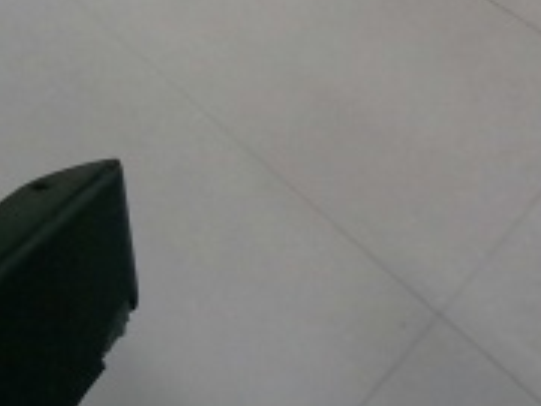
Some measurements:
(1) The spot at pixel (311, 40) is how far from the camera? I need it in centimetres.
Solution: The depth is 22.0 cm.
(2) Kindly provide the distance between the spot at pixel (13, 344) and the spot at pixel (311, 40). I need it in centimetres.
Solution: Around 16.8 cm, point to point.
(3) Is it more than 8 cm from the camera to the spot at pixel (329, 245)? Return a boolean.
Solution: true
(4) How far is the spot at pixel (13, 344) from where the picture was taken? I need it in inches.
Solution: Depth: 2.8 in.
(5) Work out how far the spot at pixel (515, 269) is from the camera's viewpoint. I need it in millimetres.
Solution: Its depth is about 178 mm.
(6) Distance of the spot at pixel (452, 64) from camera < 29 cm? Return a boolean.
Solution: true
